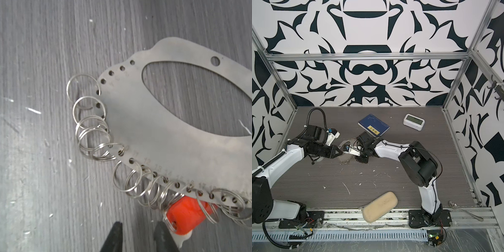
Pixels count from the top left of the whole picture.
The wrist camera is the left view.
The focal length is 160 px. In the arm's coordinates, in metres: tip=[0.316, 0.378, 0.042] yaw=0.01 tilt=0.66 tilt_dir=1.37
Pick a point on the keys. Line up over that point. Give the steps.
Keys: at (185, 214)
Where the gripper would land: (133, 216)
Offset right in the picture ≈ 0.038 m
Offset up in the picture ≈ 0.002 m
Picture right, in the arm's axes = (cos(yaw), sin(yaw)) = (cos(0.01), sin(0.01)) = (1.000, 0.010)
Picture up, in the arm's axes = (-sin(yaw), cos(yaw)) = (-0.010, 1.000)
Move = offset right × picture right + offset up × picture up = 0.038 × (1.000, 0.010) + 0.002 × (-0.010, 1.000) = (0.038, 0.002) m
New position = tip + move = (0.316, 0.378) + (0.038, 0.002) = (0.354, 0.380) m
Length of the move = √(0.038² + 0.002²) = 0.038 m
Lined up before moving (within 0.02 m)? 0.038 ≥ 0.02, so no
